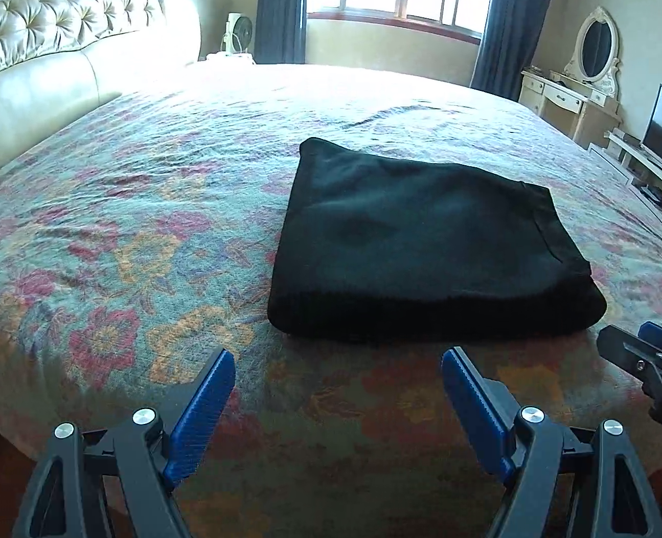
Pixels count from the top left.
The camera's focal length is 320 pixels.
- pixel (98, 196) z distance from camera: 0.347 m
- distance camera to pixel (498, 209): 0.278 m
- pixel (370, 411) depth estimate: 0.176 m
